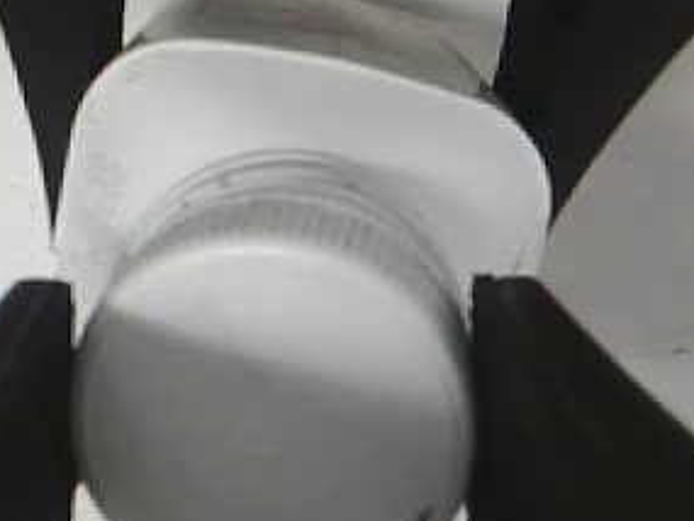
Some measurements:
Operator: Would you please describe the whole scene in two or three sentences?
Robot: A white plastic bottle fills much of the view, with its ridged white cap facing the camera. Black gripper parts are on the left and right, and a pale surface shows behind them. The image is somewhat blurry, and a soft shadow falls across the top of the cap.
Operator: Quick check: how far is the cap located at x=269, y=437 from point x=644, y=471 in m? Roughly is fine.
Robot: Estimated: 0.04 metres.
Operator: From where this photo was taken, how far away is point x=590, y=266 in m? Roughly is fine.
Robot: It's about 0.24 metres away.
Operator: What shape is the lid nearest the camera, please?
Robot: It is round.
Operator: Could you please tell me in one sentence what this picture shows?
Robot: A white bottle with a ridged white screw cap is seen up close, with dark gripper parts on either side of it.
